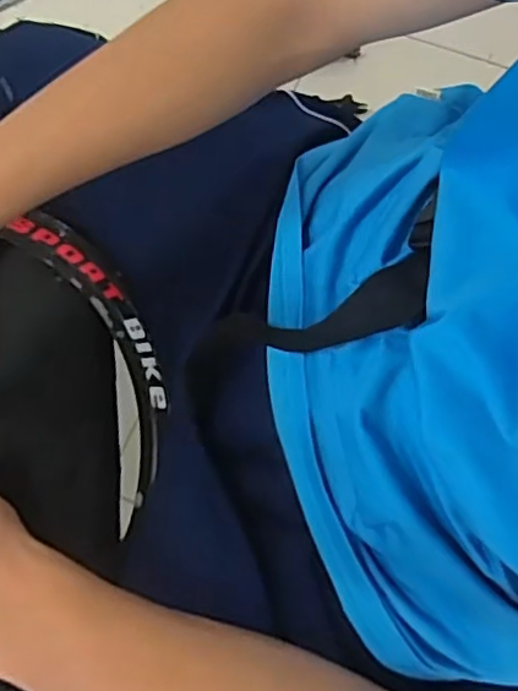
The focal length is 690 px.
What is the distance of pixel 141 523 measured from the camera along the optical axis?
56.9cm

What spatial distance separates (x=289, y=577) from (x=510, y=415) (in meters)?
0.20

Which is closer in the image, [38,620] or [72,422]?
[38,620]

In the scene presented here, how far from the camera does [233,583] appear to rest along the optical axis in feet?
1.54

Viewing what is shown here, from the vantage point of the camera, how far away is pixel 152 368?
0.59 meters

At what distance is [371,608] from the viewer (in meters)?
0.44

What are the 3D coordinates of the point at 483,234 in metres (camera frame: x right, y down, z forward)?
(0.111, -0.054, 0.329)

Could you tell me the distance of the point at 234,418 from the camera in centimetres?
48.4

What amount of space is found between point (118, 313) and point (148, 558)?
180mm

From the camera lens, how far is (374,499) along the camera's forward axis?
394 millimetres

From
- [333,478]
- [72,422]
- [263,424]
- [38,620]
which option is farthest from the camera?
[72,422]

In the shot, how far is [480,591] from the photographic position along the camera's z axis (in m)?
0.39

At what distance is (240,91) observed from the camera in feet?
1.18

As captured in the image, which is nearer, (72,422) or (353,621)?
(353,621)

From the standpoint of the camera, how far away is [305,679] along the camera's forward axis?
350 millimetres

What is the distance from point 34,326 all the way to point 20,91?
0.673 feet

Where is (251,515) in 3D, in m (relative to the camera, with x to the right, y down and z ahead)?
(0.000, 0.099, 0.477)

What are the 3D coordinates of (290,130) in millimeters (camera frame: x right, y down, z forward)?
(26, -179, 556)

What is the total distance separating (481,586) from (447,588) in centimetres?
1.8

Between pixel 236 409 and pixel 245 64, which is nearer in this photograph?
pixel 245 64

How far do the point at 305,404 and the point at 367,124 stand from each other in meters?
0.21

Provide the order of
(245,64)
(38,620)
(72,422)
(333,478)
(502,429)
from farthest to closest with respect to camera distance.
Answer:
1. (72,422)
2. (333,478)
3. (38,620)
4. (245,64)
5. (502,429)

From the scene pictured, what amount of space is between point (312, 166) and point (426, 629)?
0.29m
